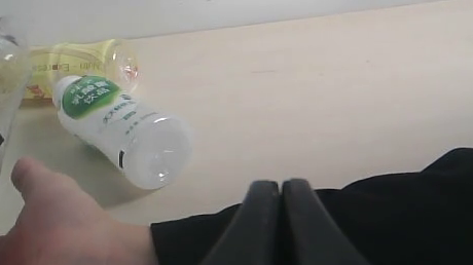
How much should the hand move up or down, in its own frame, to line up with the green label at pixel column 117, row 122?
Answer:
Down: 0.099 meters
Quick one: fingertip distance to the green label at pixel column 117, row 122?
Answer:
Approx. 0.304 meters
